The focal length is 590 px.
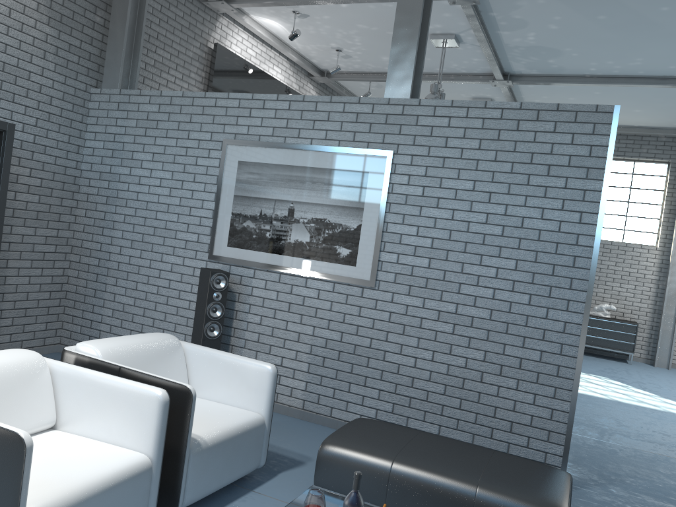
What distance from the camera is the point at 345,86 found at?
32.7 feet

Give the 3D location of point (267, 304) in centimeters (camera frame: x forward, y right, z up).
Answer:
(467, -57, -41)

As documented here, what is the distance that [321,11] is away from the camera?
6.79 meters

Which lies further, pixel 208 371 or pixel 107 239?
pixel 107 239

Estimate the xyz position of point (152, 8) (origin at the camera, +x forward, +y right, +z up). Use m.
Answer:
(6.05, -1.91, 2.53)

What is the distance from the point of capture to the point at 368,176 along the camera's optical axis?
4348 mm

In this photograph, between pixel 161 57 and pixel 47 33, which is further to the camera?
pixel 161 57

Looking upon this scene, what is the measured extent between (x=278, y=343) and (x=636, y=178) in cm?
840

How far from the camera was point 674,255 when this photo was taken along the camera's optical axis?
9755mm

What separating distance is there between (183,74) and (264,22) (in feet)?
4.75

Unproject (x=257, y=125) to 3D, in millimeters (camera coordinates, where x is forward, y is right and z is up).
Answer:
(4753, -657, 1042)

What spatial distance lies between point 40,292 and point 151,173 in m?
1.48

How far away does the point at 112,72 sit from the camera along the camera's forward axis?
17.8ft

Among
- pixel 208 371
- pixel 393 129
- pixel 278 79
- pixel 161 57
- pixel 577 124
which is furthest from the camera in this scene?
pixel 278 79

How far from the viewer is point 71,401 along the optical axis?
8.95 ft

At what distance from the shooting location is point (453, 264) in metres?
4.09

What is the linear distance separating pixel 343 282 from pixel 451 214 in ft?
3.10

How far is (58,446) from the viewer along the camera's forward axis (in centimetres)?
252

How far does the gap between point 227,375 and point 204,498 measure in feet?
2.27

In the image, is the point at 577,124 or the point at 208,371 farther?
the point at 577,124

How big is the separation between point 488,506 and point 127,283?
12.1 feet

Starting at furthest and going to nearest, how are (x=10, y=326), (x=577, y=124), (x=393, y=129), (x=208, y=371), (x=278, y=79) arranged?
(x=278, y=79)
(x=10, y=326)
(x=393, y=129)
(x=577, y=124)
(x=208, y=371)

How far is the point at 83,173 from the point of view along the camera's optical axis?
18.0ft
